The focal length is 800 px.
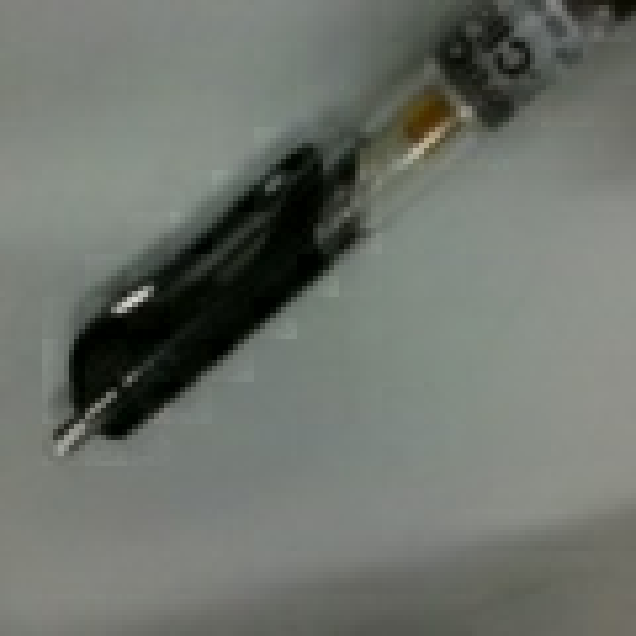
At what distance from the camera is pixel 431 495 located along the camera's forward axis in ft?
0.43

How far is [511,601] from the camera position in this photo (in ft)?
0.46

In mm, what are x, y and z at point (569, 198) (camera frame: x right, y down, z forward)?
(30, -19, 107)

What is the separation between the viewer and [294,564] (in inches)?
5.48

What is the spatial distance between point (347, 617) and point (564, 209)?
82mm

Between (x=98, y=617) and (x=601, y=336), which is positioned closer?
(x=601, y=336)

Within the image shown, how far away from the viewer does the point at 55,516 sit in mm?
137

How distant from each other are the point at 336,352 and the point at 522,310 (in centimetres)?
2.8

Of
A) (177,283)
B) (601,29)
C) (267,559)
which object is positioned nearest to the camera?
(601,29)

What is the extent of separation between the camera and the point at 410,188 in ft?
0.33

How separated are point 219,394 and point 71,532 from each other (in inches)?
1.55

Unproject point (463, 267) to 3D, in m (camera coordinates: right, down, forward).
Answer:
(0.017, -0.011, 0.112)

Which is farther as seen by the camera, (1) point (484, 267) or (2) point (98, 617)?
(2) point (98, 617)

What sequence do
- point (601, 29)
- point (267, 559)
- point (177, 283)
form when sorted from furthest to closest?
point (267, 559) > point (177, 283) > point (601, 29)

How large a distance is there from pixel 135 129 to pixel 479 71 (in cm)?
4.6

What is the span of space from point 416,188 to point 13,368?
68 mm

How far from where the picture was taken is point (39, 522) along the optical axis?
0.452 ft

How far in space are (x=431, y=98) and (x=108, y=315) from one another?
0.176ft

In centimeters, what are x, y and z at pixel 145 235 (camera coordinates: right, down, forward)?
(-2.8, -1.5, 11.3)

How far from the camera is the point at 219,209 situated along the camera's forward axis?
110 mm

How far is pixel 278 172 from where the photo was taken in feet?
0.34

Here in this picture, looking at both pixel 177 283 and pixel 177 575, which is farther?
pixel 177 575

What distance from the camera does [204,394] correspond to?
12.4cm
